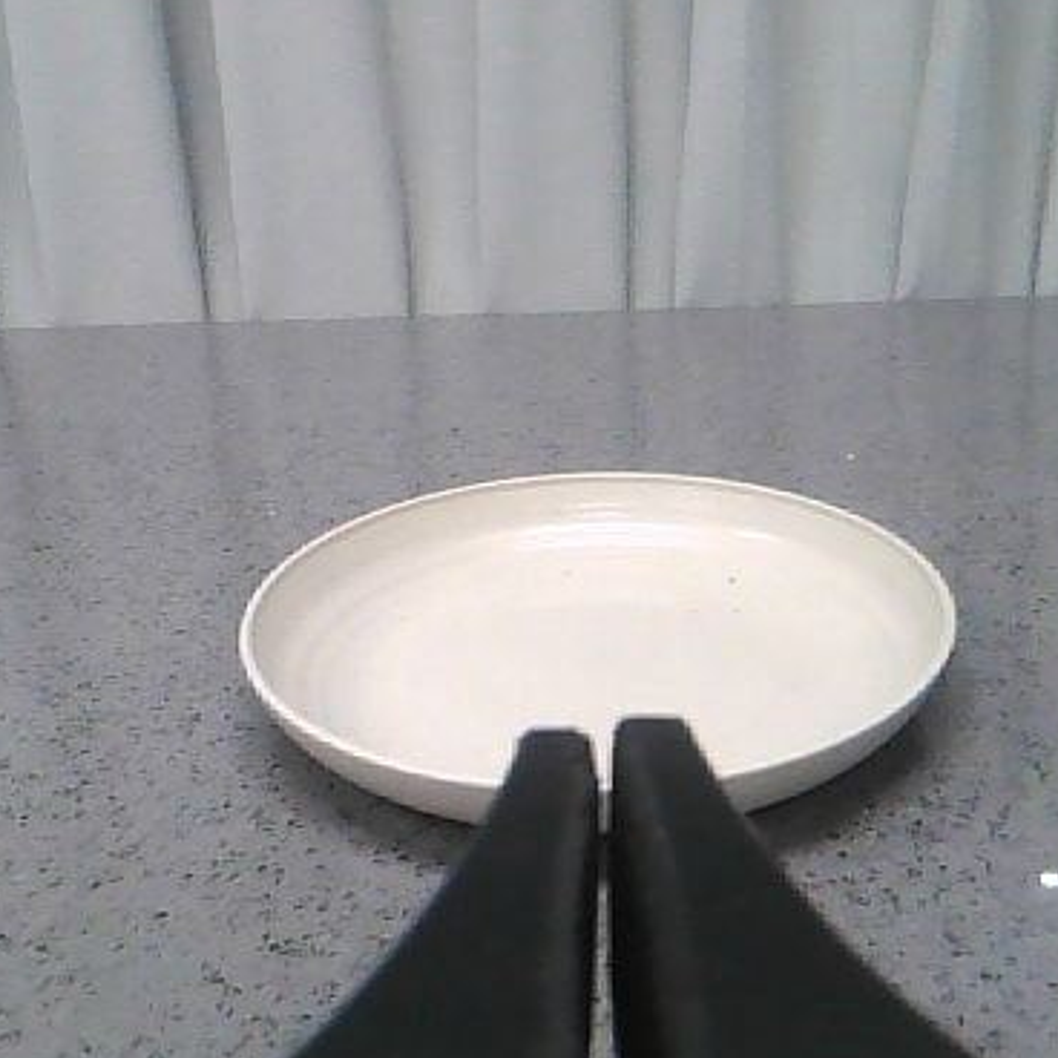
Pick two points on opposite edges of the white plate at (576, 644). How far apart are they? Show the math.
Physical span ~ 18.8 cm
Edge pixels: (246, 661), (952, 626)
Apparent span = sqrt((952 - 246)**2 + (661 - 626)**2) = 707 px
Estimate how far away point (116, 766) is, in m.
0.38
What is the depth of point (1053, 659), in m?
0.42
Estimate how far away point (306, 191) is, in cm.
81.8
